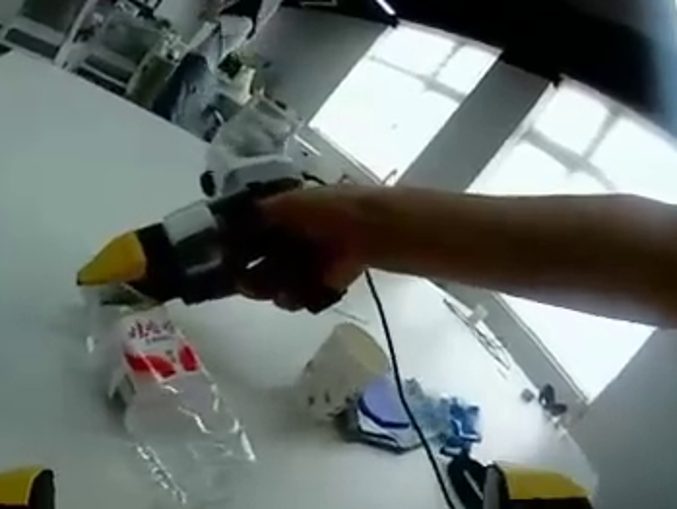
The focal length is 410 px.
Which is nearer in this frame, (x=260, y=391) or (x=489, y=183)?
(x=260, y=391)

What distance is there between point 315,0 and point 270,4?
0.70 meters

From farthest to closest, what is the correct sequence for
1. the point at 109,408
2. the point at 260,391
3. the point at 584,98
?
1. the point at 584,98
2. the point at 260,391
3. the point at 109,408

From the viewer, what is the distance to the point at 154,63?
251.8 centimetres

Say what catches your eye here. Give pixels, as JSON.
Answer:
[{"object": "black cable", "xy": [404, 385]}]

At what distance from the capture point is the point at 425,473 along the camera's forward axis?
1.373ft

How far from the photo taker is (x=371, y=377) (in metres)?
0.34

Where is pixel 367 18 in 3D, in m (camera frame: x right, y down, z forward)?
(0.485, -3.022, 4.629)

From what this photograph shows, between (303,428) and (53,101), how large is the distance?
633mm

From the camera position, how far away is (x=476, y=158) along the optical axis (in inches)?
120.83

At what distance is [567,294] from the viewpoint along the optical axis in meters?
0.27

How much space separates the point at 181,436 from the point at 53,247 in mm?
205

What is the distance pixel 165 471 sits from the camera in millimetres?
191

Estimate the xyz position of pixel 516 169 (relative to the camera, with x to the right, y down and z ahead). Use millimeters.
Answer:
(1383, -658, 2885)

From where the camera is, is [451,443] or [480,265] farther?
[451,443]

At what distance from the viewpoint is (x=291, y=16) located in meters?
5.79

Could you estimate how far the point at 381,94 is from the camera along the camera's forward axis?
4.10 meters

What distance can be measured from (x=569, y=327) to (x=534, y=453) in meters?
1.75
